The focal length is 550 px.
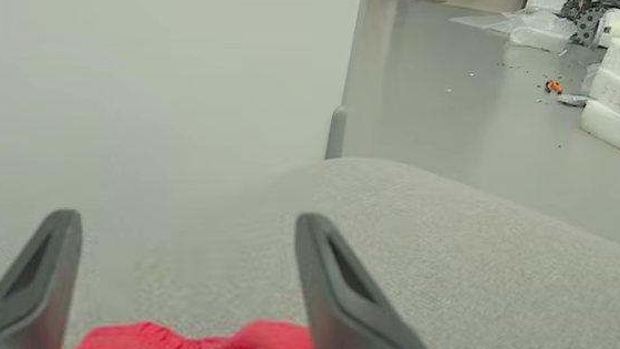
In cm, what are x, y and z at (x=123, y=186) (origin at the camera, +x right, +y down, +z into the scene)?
(-27.7, 1.7, 77.8)

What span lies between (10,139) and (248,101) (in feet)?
1.415

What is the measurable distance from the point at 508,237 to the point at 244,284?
0.821ft

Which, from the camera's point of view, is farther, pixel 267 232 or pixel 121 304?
pixel 267 232

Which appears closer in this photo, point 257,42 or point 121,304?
point 121,304

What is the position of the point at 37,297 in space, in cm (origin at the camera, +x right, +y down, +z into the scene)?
(-4.1, 1.9, 7.5)

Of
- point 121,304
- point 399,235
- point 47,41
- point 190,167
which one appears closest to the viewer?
point 121,304

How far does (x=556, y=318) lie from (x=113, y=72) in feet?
1.842

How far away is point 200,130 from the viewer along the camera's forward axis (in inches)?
34.28

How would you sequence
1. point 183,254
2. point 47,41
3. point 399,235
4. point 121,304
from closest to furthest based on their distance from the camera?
point 121,304, point 183,254, point 399,235, point 47,41

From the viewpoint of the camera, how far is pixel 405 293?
15.59 inches

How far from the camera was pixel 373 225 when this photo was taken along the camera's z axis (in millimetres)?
484

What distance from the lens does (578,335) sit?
39.6cm

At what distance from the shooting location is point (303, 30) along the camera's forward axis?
98.8 cm

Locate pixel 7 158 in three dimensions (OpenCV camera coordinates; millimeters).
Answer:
(-372, -22, 608)

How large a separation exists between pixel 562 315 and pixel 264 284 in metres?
0.204

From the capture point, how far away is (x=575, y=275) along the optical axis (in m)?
0.468

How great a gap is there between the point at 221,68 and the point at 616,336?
0.628m

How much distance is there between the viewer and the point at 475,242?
1.599 feet

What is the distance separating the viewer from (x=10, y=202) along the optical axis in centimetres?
63.2

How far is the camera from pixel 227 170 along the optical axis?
37.77 inches

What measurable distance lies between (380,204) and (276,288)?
0.602 ft
